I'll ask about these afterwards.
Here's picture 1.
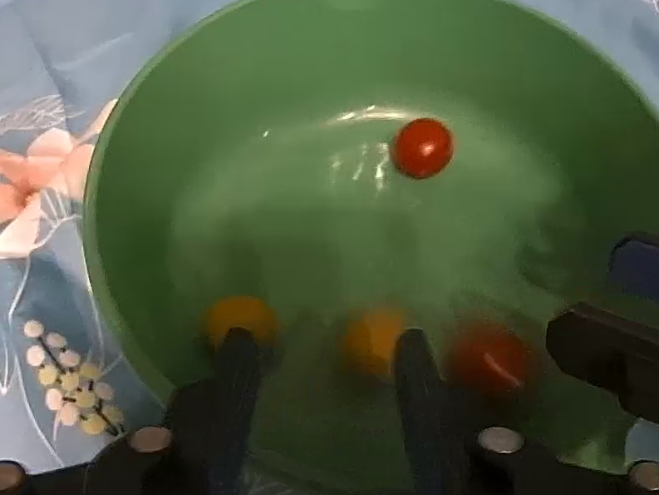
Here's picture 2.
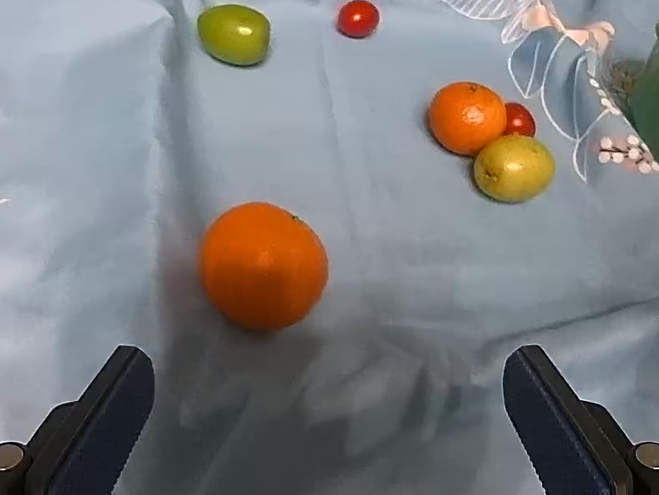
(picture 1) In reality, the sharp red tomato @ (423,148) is 3.1 centimetres wide.
